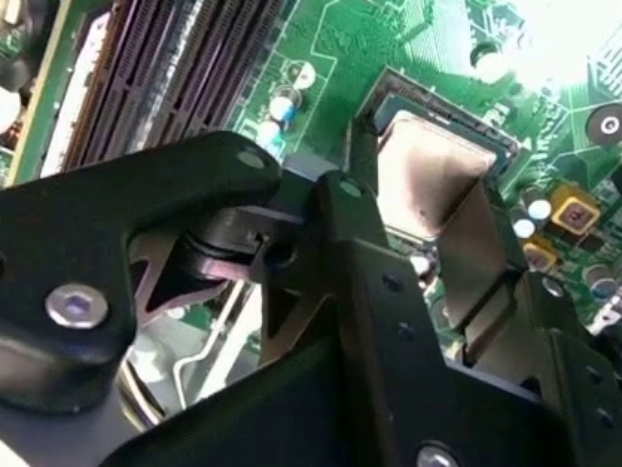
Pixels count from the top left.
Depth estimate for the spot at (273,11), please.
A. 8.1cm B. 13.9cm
B.
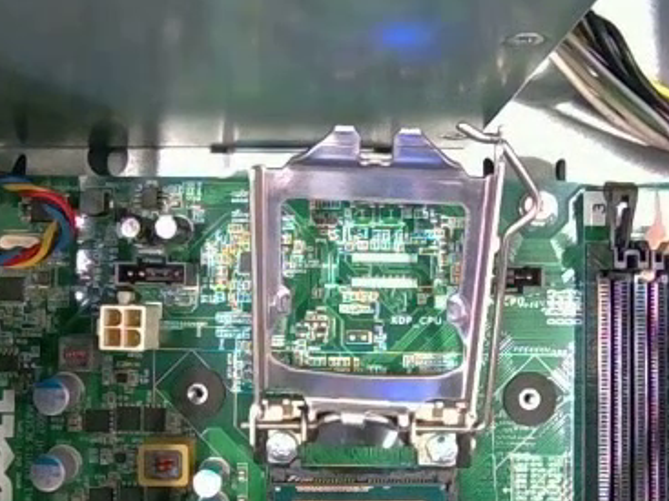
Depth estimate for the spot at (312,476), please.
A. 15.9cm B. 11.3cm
A.
